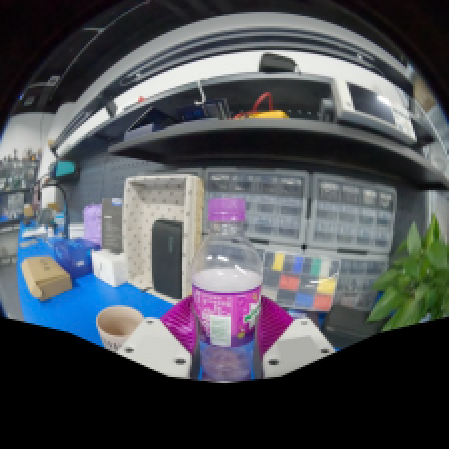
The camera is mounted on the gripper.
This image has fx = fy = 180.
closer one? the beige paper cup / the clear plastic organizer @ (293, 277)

The beige paper cup

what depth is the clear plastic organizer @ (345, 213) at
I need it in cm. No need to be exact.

36 cm

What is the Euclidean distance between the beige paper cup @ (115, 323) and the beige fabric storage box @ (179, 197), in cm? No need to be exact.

38 cm

